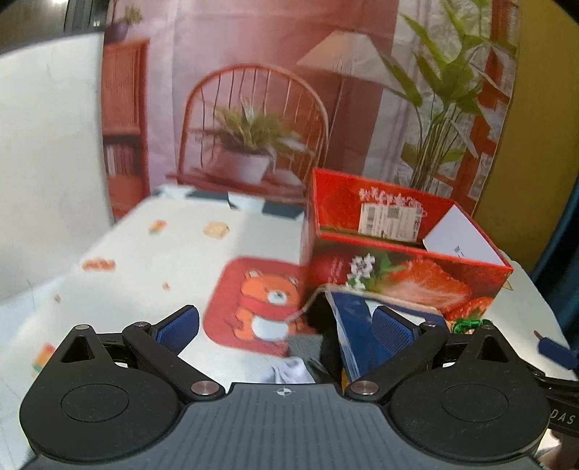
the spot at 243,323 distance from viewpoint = 12.7 inches.
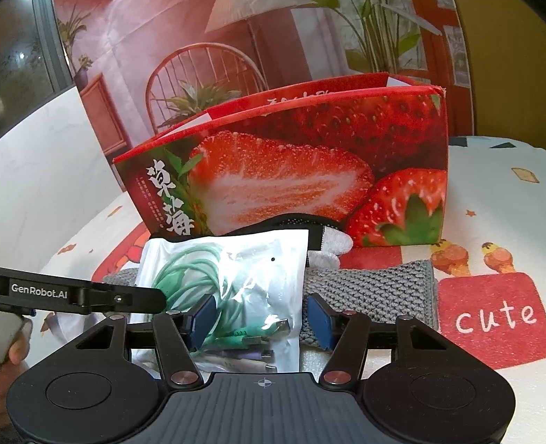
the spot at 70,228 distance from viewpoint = 38.6 inches.
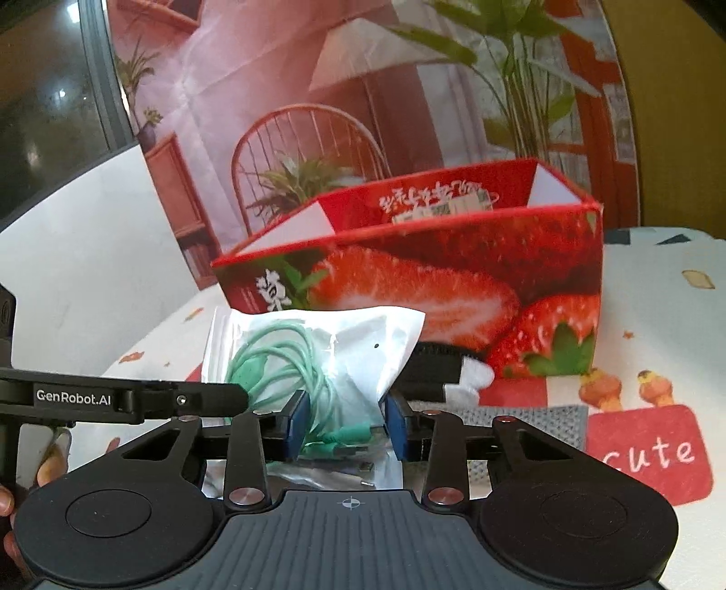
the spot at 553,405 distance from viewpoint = 7.9 inches.
